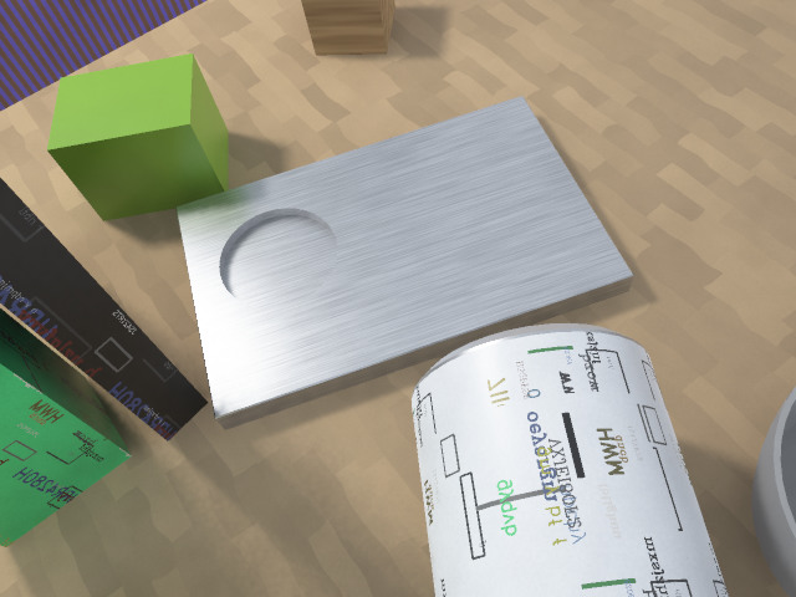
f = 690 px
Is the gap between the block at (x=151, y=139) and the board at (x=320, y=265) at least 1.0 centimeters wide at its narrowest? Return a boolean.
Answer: false
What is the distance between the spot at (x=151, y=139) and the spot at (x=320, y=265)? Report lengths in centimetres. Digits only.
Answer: 8.7
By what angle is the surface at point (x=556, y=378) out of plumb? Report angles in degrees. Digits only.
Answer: 86
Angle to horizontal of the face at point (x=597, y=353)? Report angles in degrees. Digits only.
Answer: 24
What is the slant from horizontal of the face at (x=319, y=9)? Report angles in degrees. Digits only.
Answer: 90
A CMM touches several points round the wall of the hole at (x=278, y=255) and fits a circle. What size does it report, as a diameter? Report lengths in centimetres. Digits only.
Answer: 5.0
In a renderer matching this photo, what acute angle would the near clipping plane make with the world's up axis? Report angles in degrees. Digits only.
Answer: 58
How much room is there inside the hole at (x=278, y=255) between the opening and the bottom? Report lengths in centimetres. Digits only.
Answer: 0.5
